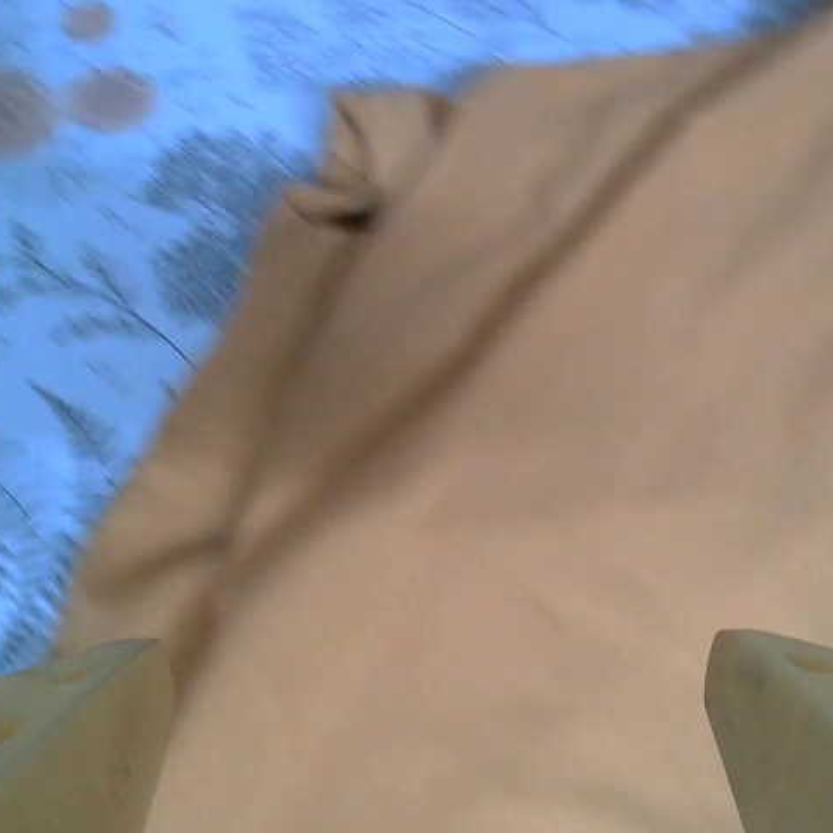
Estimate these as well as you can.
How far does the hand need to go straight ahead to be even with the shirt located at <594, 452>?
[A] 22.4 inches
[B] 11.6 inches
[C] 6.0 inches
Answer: C
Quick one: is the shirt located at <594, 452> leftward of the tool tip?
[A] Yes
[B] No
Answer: B
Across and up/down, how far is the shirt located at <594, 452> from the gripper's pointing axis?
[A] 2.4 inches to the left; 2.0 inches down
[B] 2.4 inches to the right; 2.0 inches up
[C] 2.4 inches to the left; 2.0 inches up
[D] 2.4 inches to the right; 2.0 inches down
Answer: D
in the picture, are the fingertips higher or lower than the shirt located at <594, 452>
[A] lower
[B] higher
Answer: A
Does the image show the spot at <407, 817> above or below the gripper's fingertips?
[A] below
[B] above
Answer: A
